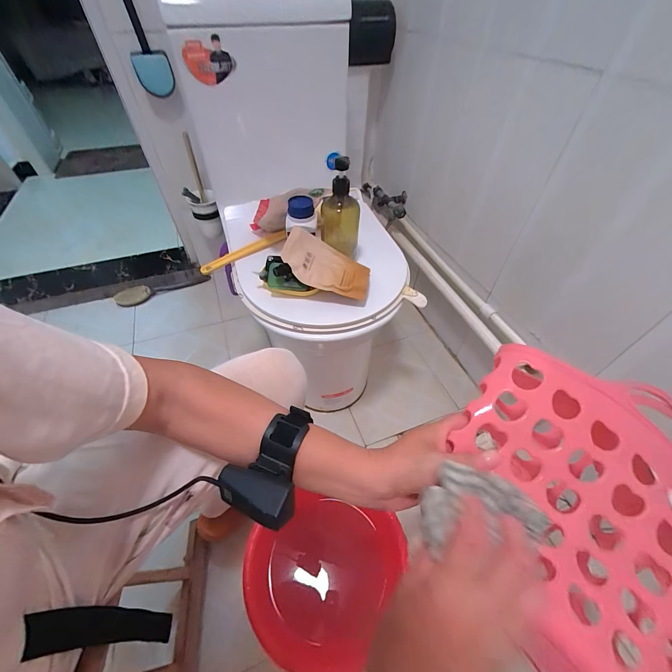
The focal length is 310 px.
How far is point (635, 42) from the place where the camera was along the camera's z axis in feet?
1.369

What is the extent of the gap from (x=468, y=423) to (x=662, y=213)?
565 mm

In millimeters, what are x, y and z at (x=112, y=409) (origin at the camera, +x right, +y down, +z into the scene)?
(-182, 60, 251)

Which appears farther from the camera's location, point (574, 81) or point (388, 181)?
point (388, 181)

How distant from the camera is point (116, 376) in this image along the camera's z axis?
0.255 meters

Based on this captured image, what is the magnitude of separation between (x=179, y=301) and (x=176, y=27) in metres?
0.778

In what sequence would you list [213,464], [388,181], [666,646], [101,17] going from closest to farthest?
[666,646] → [213,464] → [101,17] → [388,181]

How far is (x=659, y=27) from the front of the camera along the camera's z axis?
39.2 centimetres

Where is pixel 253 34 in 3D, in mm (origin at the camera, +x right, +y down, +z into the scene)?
(-160, -589, 601)

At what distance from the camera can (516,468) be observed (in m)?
0.311

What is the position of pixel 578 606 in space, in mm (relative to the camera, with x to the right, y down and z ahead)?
(176, 197, 223)

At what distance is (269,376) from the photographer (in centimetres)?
38.8

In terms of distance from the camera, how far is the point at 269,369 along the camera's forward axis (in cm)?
39.4

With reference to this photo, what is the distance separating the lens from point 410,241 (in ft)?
3.346

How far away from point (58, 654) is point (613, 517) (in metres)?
0.507

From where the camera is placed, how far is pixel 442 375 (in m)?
0.966

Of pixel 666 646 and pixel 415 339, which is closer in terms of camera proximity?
pixel 666 646

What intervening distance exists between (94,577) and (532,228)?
93.4cm

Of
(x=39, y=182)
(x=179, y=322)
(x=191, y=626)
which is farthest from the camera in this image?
(x=39, y=182)

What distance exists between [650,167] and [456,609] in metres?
0.695

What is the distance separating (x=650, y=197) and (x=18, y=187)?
250.5 centimetres

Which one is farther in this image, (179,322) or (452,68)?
(179,322)

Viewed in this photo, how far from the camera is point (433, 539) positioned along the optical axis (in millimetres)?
221
